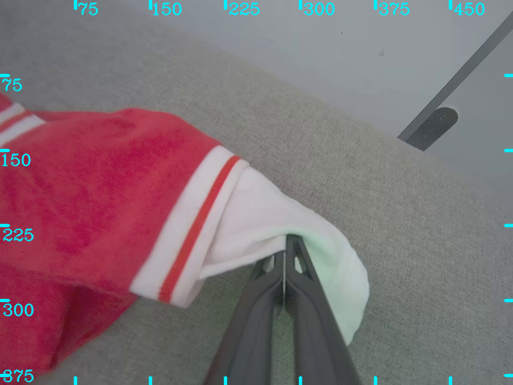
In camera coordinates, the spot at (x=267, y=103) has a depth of 232 millimetres.
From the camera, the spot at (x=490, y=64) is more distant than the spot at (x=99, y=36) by 103 millimetres.
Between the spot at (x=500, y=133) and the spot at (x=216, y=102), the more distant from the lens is the spot at (x=500, y=133).
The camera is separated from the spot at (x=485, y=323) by 176 millimetres.
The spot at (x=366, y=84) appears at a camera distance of 409 millimetres.
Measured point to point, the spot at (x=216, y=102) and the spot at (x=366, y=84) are 299 millimetres apart.
